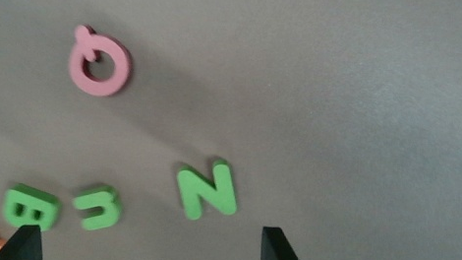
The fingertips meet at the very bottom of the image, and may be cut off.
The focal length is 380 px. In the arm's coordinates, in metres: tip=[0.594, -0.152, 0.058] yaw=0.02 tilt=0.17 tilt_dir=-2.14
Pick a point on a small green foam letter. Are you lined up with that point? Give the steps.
Small green foam letter: at (195, 186)
Going straight down, the gripper lands at: (168, 184)
Error right in the picture ≈ 0.017 m
Error up in the picture ≈ 0.002 m
Picture right, in the arm's axes = (cos(yaw), sin(yaw)) = (cos(0.02), sin(0.02)) = (1.000, 0.020)
Picture up, in the arm's axes = (-sin(yaw), cos(yaw)) = (-0.020, 1.000)
Move = error right × picture right + error up × picture up = 0.017 × (1.000, 0.020) + 0.002 × (-0.020, 1.000) = (0.017, 0.002) m
Goal = tip + move = (0.594, -0.152) + (0.017, 0.002) = (0.611, -0.150) m
Distance to move = √(0.017² + 0.002²) = 0.017 m
Lined up (within 0.02 m)? 0.017 < 0.02, so yes
